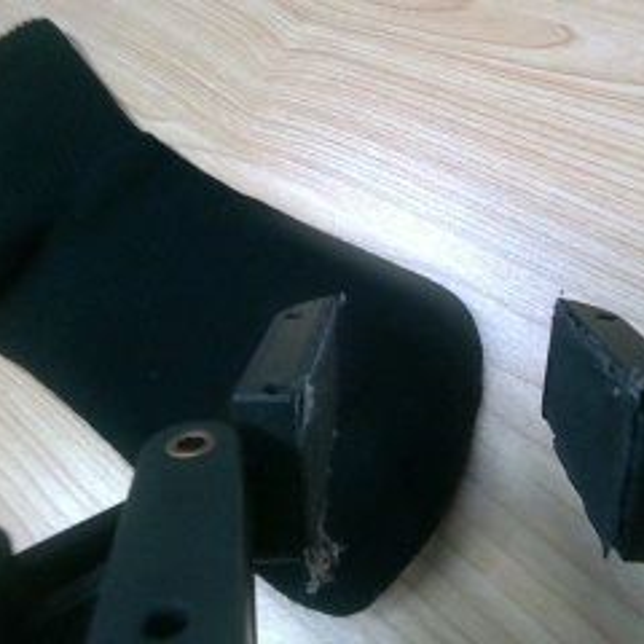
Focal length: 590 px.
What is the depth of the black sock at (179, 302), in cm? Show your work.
Actual size ≈ 7.9 cm
Opposite edges: (89, 419), (256, 202)
Size in the image = √((256 − 89)² + (419 − 202)²) = 274 px
Depth = focal length × actual size ÷ size in the image = 590 × 7.9 ÷ 274 = 17.0 cm
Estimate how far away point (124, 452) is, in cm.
15.3
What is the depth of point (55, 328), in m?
0.174
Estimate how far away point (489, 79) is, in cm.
18.9
